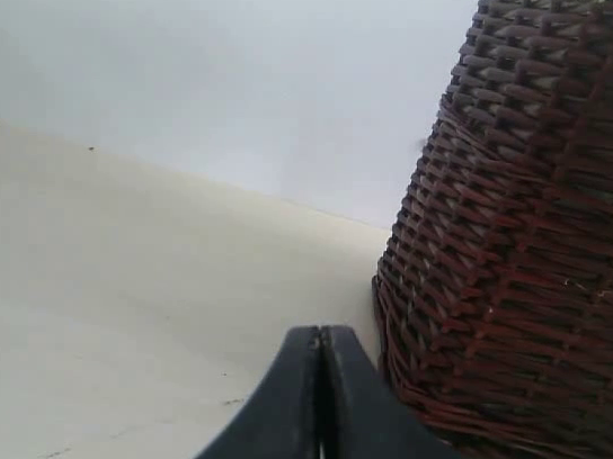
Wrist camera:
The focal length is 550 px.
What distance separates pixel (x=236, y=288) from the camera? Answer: 50.3 centimeters
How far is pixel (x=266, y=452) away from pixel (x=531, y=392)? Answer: 33.7 centimeters
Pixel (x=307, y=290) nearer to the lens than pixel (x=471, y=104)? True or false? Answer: False
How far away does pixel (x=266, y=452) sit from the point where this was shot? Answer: 7.2 centimeters
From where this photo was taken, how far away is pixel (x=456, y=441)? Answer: 38.9 centimeters
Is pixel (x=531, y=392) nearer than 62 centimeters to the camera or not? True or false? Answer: True
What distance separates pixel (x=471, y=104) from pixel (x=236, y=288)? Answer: 26.0 centimeters
